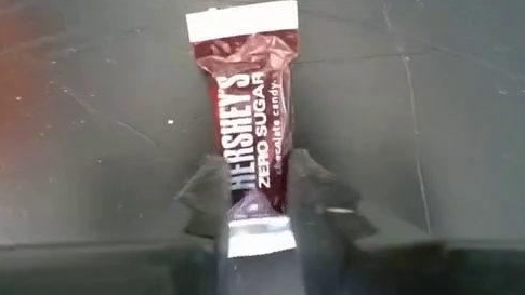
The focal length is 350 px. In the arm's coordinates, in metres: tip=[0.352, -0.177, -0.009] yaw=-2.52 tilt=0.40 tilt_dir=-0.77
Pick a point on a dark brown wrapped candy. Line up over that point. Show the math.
Dark brown wrapped candy: pixel (250, 111)
Spot straight below the gripper: (255, 175)
Offset right in the image ≈ -0.002 m
Offset up in the image ≈ 0.018 m
Image right, in the arm's axes = (cos(yaw), sin(yaw)) = (cos(-2.52), sin(-2.52)) = (-0.813, -0.582)
Image up, in the arm's axes = (-sin(yaw), cos(yaw)) = (0.582, -0.813)
Move = offset right × image right + offset up × image up = -0.002 × (-0.813, -0.582) + 0.018 × (0.582, -0.813) = (0.012, -0.013) m
Target = tip + move = (0.352, -0.177) + (0.012, -0.013) = (0.364, -0.190) m
Length of the move = √(0.012² + (-0.013)²) = 0.018 m
Lined up already (within 0.02 m)? 0.018 < 0.02, so yes
